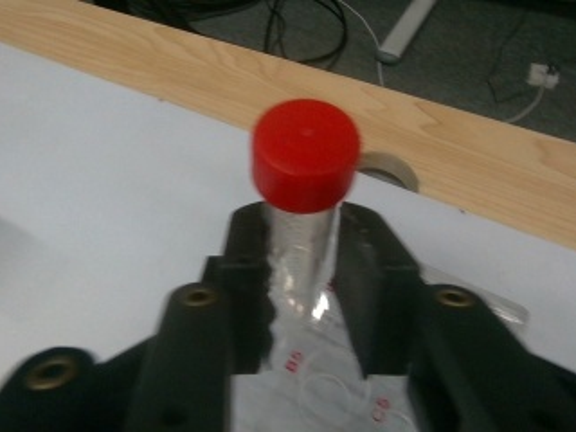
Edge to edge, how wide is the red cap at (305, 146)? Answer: Probably around 0.6 inches.
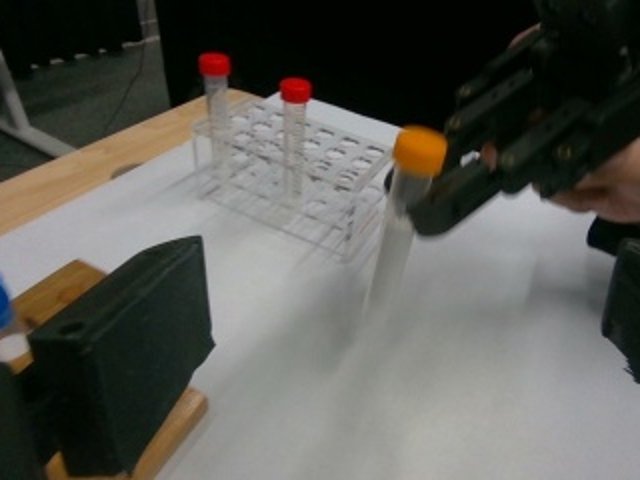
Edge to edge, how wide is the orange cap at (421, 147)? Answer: Probably around 0.8 inches.
